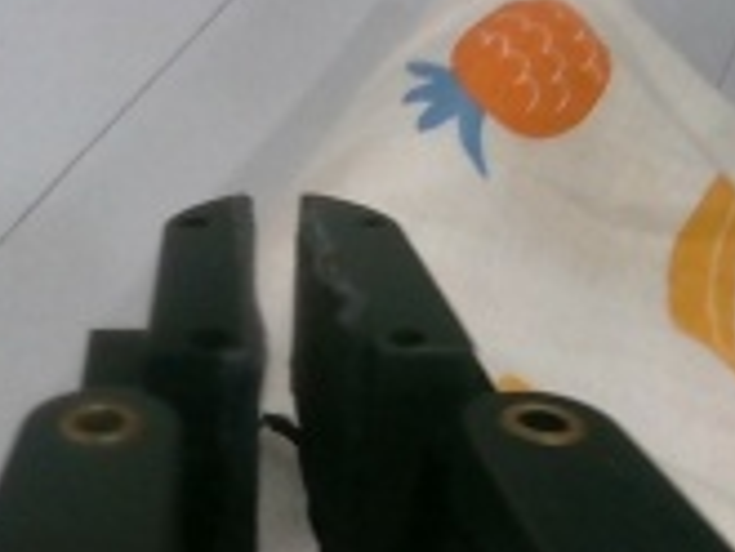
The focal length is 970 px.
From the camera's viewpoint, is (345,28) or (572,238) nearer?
(572,238)

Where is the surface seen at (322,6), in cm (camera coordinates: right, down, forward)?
(-0.9, -5.1, 19.0)

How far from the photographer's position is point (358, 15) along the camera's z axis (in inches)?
7.61

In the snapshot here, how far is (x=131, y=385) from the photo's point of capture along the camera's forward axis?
8.3 cm

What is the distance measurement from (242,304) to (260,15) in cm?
10.7

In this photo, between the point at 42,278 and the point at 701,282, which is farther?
the point at 701,282

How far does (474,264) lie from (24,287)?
0.064m

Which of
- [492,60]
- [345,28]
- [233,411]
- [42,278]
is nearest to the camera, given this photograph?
[233,411]

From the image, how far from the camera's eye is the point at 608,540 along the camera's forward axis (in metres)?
0.065

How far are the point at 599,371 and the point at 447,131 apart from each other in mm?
44

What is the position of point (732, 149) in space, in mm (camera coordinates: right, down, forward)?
(62, -21, 184)

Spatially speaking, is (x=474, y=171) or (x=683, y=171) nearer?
(x=474, y=171)

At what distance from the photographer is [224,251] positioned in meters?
0.095

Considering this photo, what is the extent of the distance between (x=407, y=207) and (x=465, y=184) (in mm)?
11

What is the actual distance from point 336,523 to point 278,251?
0.072 m

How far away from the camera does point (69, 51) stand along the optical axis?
15.8 centimetres

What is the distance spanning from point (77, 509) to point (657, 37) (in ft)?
0.492

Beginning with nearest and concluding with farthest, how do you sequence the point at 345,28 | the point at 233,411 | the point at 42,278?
the point at 233,411 < the point at 42,278 < the point at 345,28

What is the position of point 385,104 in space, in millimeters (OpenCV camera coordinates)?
(2, -25, 149)

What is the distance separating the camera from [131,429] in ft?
0.241

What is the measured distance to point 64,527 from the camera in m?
0.061

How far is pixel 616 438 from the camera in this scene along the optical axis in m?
0.077

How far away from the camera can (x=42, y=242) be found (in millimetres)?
137
